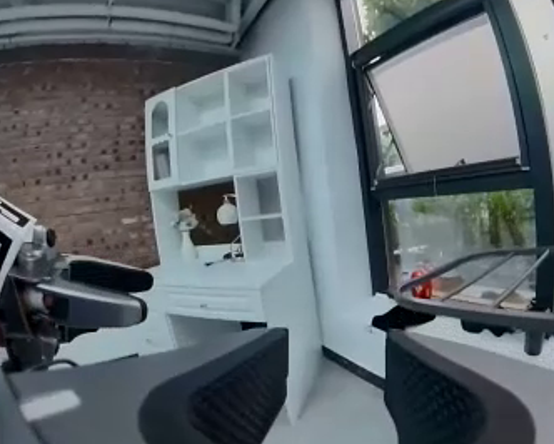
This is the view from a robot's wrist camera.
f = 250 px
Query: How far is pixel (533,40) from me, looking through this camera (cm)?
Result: 50.9
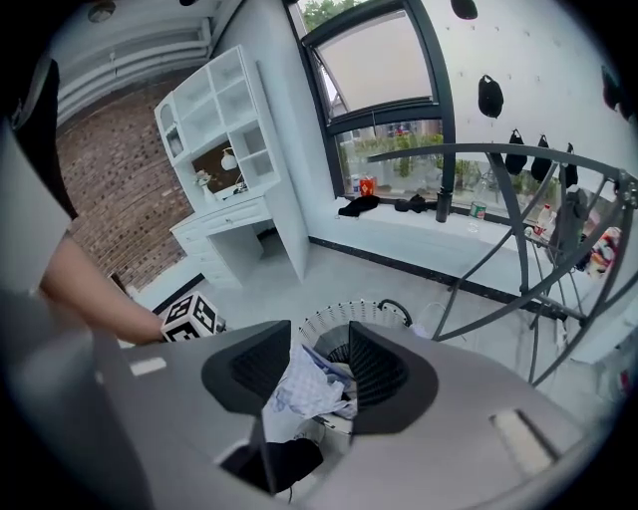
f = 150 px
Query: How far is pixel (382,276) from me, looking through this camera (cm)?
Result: 105.8
